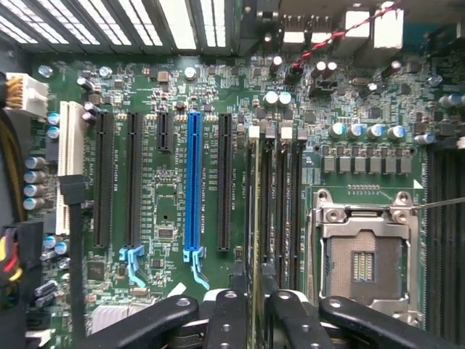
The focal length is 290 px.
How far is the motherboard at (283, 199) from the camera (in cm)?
19.7
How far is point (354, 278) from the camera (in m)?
0.193
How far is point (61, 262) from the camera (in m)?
0.193
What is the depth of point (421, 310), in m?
0.195
